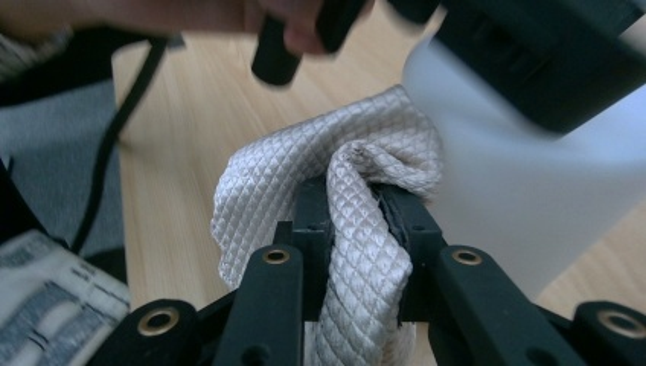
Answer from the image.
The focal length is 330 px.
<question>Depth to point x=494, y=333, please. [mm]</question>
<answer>49 mm</answer>
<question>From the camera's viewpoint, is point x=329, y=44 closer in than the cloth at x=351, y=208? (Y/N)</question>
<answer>N</answer>
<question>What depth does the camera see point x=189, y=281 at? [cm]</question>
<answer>19.1 cm</answer>
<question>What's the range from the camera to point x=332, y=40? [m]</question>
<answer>0.107 m</answer>
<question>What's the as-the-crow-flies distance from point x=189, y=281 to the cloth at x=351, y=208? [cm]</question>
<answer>14.9 cm</answer>
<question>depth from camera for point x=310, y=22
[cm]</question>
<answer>12.8 cm</answer>
